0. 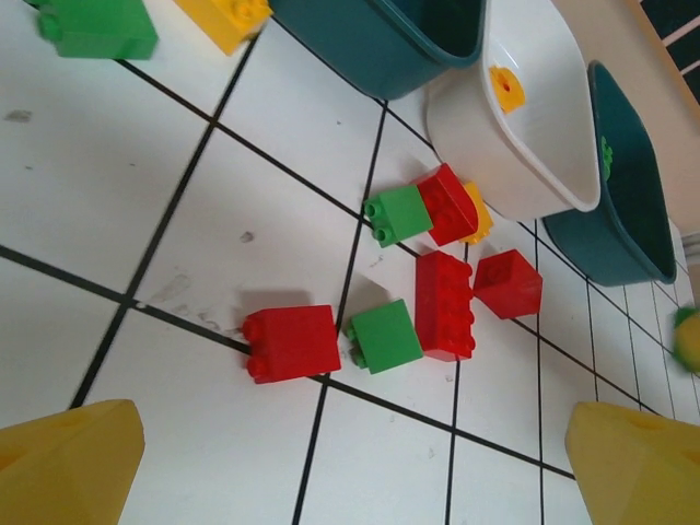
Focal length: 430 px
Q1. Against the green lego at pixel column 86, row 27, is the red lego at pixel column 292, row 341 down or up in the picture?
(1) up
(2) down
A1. 2

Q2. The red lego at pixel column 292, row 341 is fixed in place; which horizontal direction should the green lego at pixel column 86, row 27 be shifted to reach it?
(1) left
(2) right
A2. 2

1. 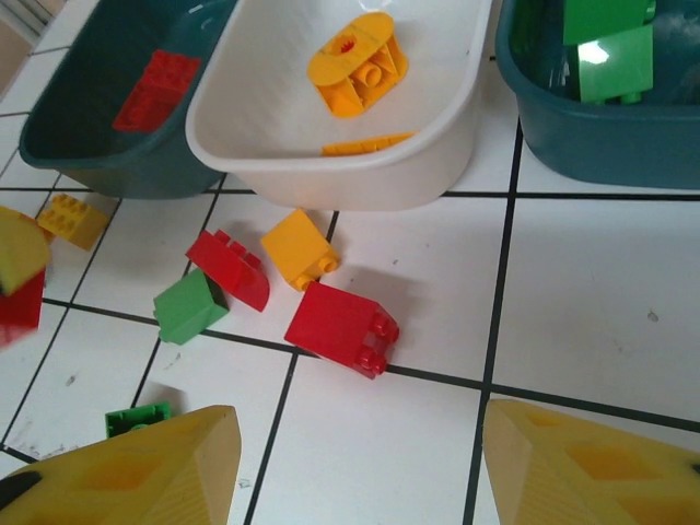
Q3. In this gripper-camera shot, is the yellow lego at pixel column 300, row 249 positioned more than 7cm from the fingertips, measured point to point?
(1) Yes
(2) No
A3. 1

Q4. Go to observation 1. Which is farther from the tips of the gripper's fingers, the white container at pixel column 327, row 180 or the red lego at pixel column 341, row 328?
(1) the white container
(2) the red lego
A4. 1

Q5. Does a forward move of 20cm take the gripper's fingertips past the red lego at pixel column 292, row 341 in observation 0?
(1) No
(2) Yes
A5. 2

